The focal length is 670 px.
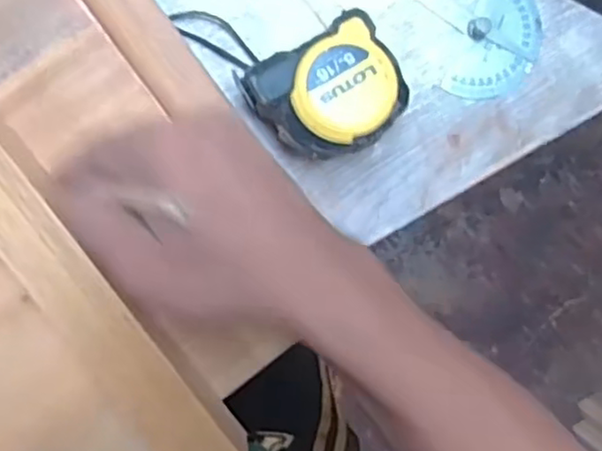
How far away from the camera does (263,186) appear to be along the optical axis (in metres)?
0.276

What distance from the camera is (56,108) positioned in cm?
37.3

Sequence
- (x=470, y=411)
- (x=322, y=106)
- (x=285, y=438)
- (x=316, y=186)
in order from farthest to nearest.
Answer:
1. (x=285, y=438)
2. (x=316, y=186)
3. (x=322, y=106)
4. (x=470, y=411)

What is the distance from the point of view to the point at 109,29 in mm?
379

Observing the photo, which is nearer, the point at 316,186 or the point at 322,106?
the point at 322,106

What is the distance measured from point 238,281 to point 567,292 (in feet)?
4.027

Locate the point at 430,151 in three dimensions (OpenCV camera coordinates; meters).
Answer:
(0.085, -0.049, 0.434)

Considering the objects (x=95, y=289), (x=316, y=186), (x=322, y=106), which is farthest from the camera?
(x=316, y=186)

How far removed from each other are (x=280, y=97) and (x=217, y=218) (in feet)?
0.415

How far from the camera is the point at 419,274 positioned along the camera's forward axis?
4.462 ft

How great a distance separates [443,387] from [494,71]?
0.242 m

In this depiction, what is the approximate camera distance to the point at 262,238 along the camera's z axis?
268 millimetres

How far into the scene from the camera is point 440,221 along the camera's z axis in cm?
135.7

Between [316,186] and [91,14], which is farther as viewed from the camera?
[316,186]

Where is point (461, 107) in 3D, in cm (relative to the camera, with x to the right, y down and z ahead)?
(10.5, -7.8, 43.5)

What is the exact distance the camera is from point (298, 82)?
1.205ft

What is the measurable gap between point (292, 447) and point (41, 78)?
16.01 inches

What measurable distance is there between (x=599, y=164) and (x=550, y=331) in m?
0.358

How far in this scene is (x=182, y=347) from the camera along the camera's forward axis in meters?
0.390

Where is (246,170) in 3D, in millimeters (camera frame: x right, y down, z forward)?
(-22, -23, 274)

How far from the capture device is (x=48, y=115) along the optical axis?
0.372 m

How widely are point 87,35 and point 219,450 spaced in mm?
236
